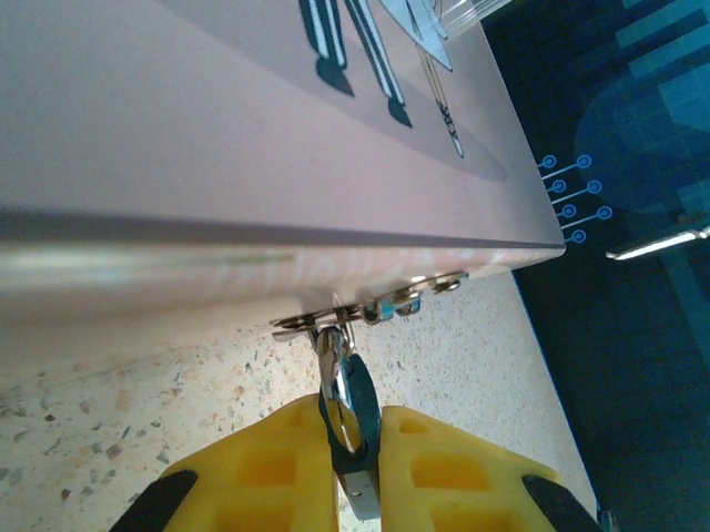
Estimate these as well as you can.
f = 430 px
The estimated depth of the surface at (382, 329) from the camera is 22 cm.
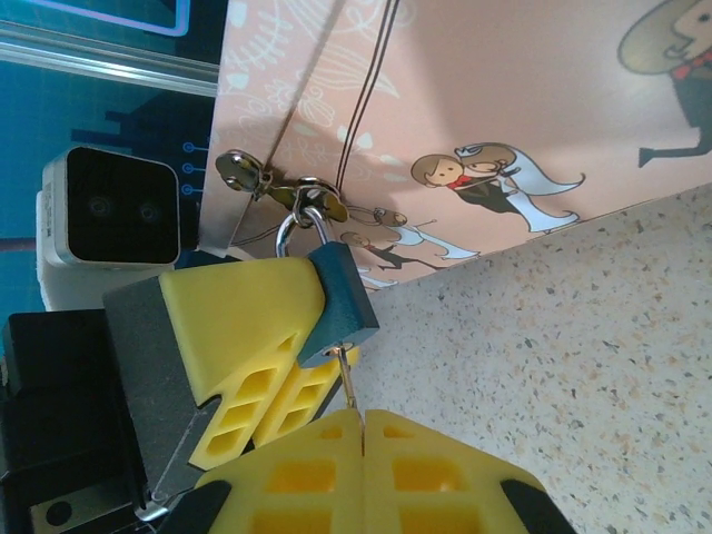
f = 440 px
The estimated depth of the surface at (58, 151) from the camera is 66 cm.
